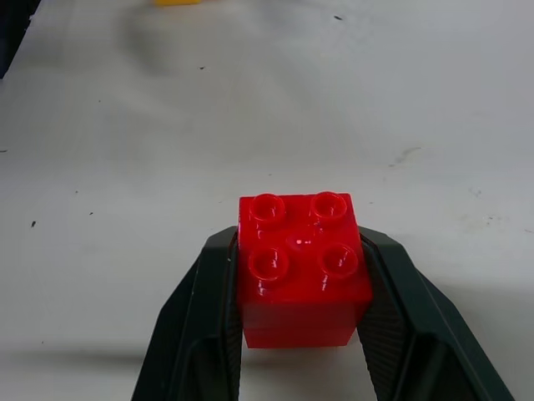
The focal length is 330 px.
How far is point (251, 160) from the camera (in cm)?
14.2
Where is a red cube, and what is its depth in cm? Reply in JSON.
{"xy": [304, 294], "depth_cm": 7.2}
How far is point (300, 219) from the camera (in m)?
0.082
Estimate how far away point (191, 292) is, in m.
0.067
